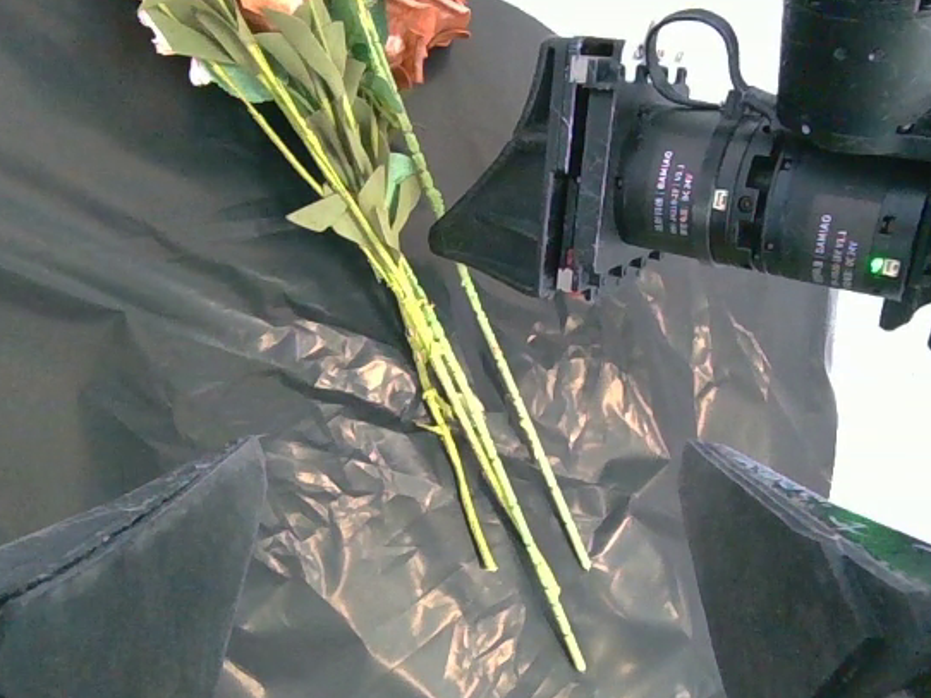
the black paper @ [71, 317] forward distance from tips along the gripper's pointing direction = 12.9 cm
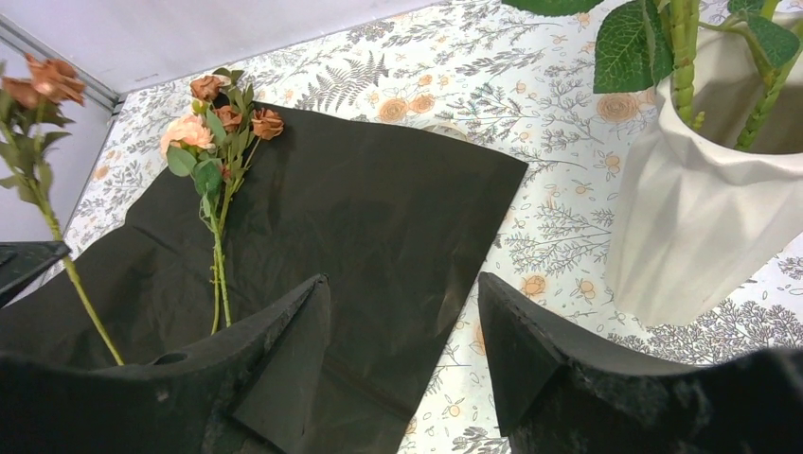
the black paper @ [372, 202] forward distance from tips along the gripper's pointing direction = 24.5 cm
